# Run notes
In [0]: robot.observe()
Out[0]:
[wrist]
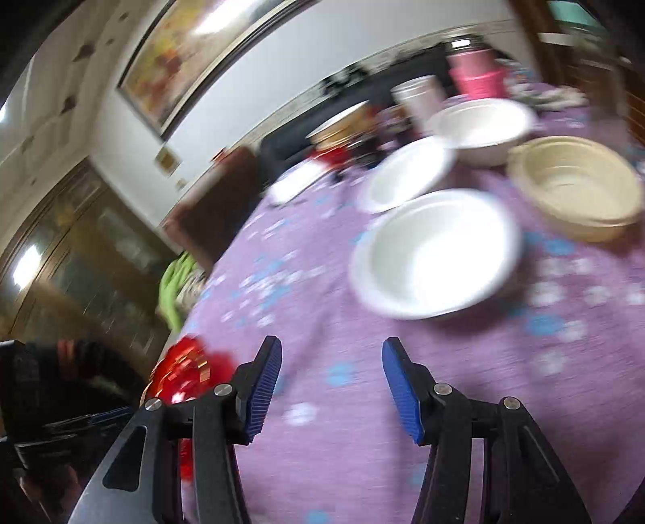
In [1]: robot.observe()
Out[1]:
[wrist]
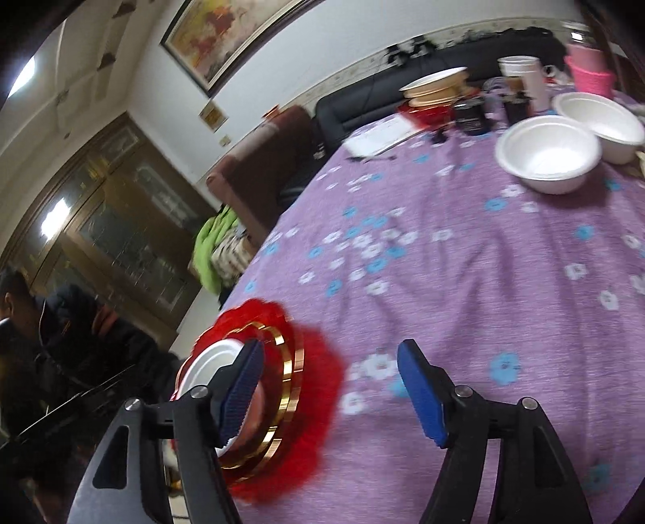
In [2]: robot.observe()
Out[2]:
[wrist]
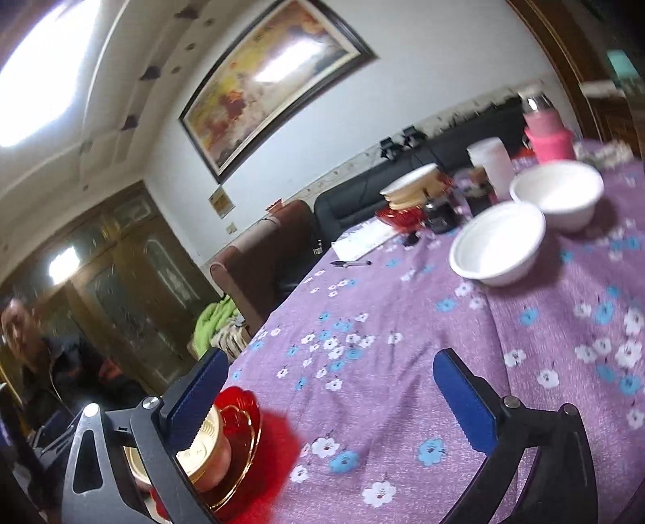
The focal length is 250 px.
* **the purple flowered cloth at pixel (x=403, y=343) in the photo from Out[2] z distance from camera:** 26.3 centimeters
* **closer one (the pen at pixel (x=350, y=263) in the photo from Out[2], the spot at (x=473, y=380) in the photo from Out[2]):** the spot at (x=473, y=380) in the photo from Out[2]
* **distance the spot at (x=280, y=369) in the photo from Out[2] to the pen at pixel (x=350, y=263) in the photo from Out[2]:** 28.3 centimeters
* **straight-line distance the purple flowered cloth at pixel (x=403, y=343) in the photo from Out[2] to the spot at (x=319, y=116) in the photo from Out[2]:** 180.0 centimeters
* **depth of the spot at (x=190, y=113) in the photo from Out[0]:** 154.0 centimeters
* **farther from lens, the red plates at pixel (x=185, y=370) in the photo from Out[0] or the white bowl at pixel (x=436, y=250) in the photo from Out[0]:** the red plates
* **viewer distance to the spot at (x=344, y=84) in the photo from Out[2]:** 134.2 centimeters
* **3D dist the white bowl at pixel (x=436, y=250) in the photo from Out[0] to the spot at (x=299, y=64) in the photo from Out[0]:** 172.7 centimeters
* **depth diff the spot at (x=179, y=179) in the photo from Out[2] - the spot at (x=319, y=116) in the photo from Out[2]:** 92.0 centimeters
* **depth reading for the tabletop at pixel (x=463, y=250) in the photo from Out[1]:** 20.3 centimeters
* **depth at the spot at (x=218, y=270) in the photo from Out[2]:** 133.9 centimeters
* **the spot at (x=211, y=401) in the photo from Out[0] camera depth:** 7.0 centimeters
